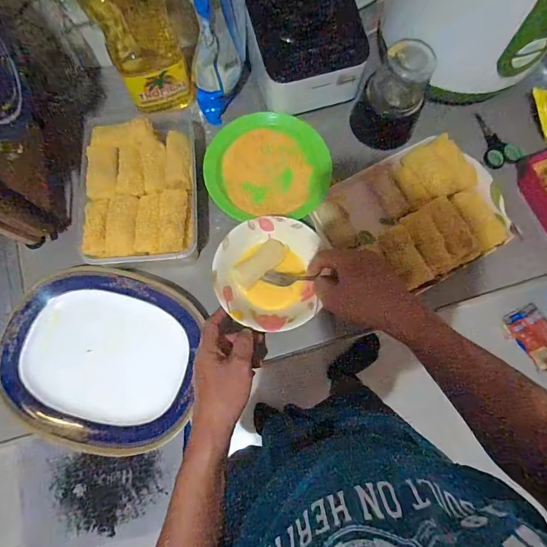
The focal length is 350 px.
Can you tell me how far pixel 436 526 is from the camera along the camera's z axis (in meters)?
0.239

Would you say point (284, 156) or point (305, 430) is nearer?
point (305, 430)

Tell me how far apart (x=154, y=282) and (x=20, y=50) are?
14.68 inches

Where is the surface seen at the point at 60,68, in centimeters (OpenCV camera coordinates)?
(-33.4, -32.1, 55.5)

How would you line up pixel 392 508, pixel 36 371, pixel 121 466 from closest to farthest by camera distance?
1. pixel 392 508
2. pixel 36 371
3. pixel 121 466

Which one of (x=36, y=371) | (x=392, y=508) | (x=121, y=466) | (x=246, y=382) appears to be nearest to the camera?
(x=392, y=508)

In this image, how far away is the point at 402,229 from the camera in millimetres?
500

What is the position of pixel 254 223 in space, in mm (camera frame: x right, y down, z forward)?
(-28, -75, 532)

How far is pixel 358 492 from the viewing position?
0.931 ft

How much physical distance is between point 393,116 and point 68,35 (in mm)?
533

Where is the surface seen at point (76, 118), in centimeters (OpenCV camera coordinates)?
(-32.9, -26.0, 59.3)

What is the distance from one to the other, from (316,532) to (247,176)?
0.484 m

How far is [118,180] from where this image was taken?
0.515 metres

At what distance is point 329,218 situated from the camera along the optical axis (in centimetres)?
56.7

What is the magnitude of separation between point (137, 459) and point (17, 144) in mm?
1099

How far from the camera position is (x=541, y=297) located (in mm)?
1324

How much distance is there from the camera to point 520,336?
51.84 inches

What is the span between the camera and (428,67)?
0.514m

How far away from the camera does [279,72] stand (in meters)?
0.562

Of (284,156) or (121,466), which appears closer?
(284,156)

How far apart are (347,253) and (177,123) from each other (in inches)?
12.72

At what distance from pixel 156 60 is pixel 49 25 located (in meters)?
0.165
